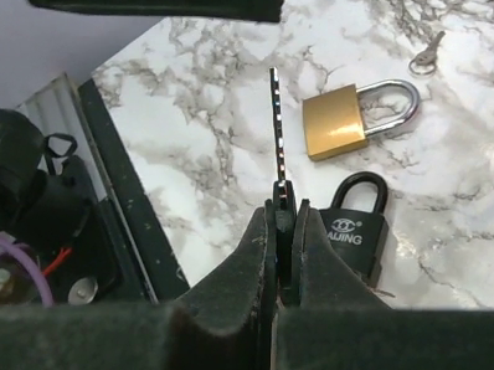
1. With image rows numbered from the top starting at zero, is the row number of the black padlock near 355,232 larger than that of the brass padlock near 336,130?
yes
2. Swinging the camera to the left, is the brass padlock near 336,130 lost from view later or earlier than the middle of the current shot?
earlier
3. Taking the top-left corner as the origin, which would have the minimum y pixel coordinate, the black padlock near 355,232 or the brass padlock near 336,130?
the brass padlock
